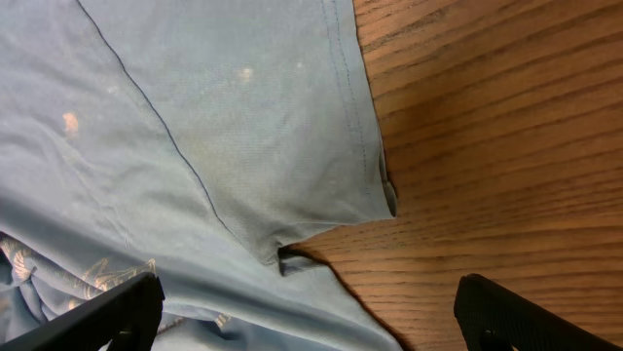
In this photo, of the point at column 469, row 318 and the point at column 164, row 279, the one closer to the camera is the point at column 469, row 318.
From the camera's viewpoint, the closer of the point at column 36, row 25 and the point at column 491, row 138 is the point at column 491, row 138.
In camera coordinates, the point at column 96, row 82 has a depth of 0.210 m.
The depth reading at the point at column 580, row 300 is 0.172 m.
